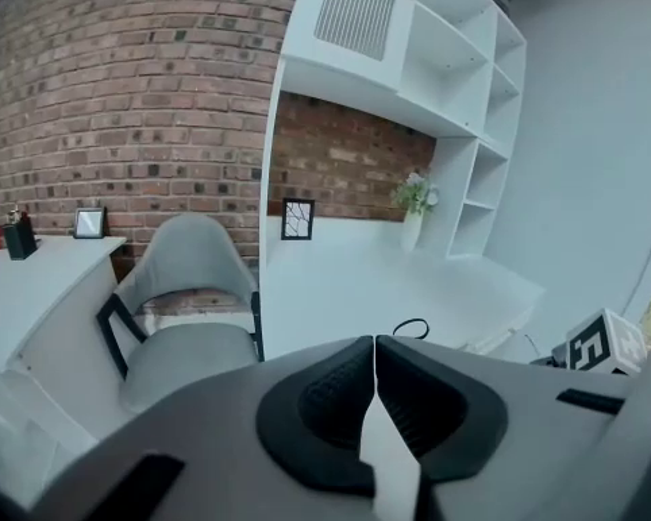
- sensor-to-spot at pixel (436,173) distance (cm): 75
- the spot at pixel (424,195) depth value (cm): 62
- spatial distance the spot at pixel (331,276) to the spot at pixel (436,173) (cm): 66
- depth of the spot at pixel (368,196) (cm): 86
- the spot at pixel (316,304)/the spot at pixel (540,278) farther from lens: spot at pixel (540,278)
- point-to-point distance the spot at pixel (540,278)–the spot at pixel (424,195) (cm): 68
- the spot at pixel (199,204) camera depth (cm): 69
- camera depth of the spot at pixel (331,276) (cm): 55
